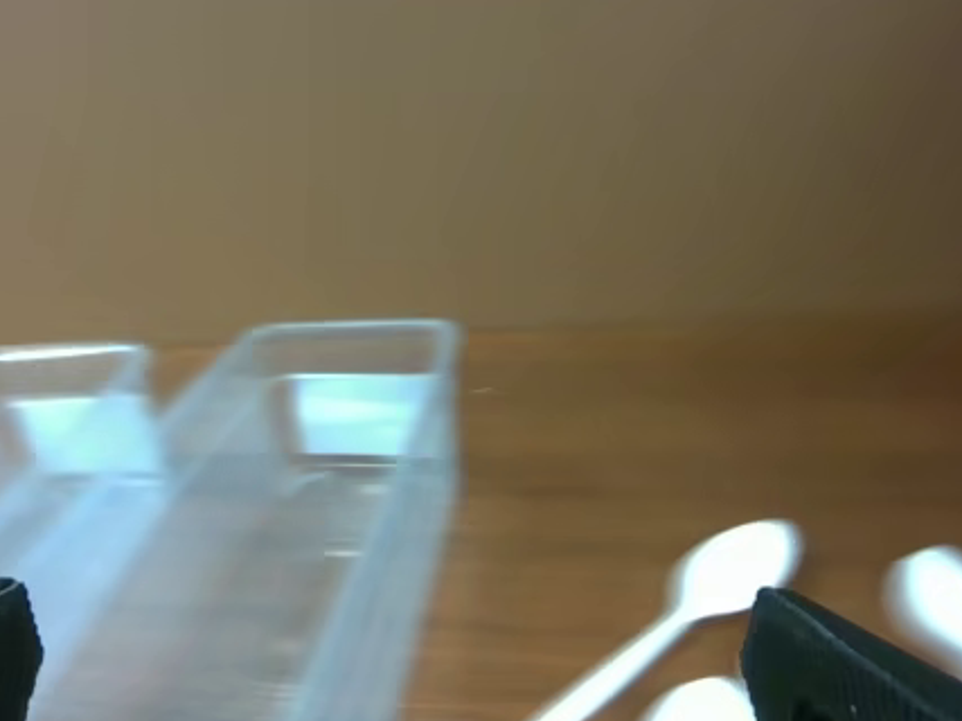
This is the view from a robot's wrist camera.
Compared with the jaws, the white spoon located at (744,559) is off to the right.
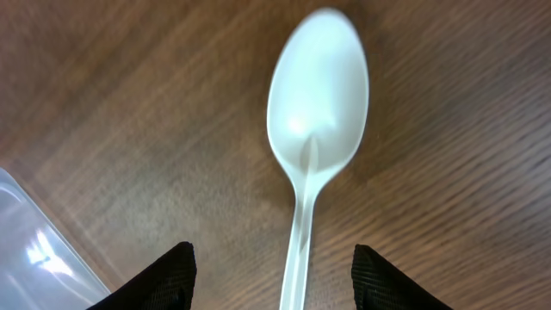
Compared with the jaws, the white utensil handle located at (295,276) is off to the right.
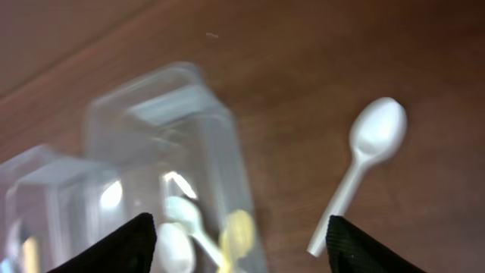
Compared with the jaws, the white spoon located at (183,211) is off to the left.
